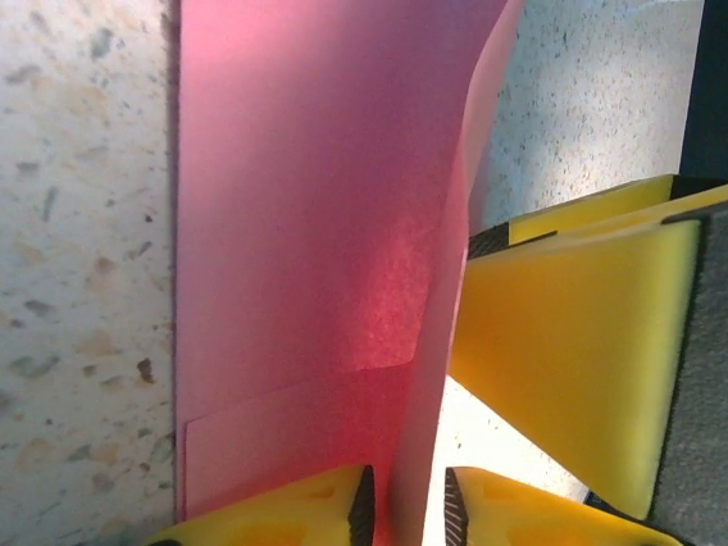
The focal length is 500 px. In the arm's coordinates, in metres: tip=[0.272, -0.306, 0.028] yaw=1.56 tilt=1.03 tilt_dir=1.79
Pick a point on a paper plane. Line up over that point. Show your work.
Paper plane: at (299, 255)
Going straight down, the gripper lands at: (409, 490)
Error right in the picture: about -0.007 m
Error up in the picture: about 0.043 m
Picture right, in the arm's axes = (cos(yaw), sin(yaw)) = (cos(1.56), sin(1.56)) = (0.011, 1.000)
Picture up, in the arm's axes = (-sin(yaw), cos(yaw)) = (-1.000, 0.011)
Move = error right * picture right + error up * picture up = -0.007 * (0.011, 1.000) + 0.043 * (-1.000, 0.011) = (-0.043, -0.007) m
New position = tip + move = (0.272, -0.306) + (-0.043, -0.007) = (0.229, -0.313) m
Length of the move = sqrt((-0.043)^2 + (-0.007)^2) = 0.044 m
Already lined up (within 0.02 m)? 0.044 >= 0.02, so no
